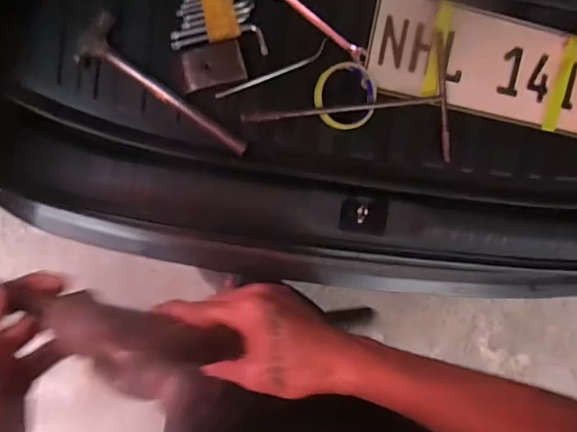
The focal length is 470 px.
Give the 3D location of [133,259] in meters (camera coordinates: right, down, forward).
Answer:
(-0.435, 0.123, 1.292)

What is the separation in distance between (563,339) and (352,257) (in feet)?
3.349

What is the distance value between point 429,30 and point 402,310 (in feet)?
2.789

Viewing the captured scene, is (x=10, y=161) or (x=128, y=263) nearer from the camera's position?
(x=10, y=161)

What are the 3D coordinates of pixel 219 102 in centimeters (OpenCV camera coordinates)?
(-9.5, -15.5, 65.4)

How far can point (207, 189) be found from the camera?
0.744 m

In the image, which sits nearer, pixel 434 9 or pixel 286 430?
pixel 286 430

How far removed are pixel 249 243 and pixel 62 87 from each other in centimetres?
35.0

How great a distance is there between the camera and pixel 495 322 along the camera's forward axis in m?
1.466

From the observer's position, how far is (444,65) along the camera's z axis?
2.256 ft

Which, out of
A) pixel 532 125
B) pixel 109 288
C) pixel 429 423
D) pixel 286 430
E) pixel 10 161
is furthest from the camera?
pixel 109 288

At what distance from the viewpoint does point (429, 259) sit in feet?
2.754

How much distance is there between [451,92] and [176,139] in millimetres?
393

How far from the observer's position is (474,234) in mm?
801

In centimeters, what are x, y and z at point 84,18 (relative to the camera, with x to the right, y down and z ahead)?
(-26.1, -25.2, 61.3)

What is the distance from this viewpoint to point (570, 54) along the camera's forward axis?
2.361 ft

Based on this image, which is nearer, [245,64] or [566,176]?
[245,64]

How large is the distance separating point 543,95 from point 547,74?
30mm

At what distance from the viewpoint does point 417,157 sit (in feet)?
2.258

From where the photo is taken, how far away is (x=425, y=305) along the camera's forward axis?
4.485 ft

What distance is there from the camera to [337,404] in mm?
491

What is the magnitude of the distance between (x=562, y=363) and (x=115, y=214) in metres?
1.388

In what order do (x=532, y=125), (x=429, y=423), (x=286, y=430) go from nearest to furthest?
1. (x=429, y=423)
2. (x=286, y=430)
3. (x=532, y=125)
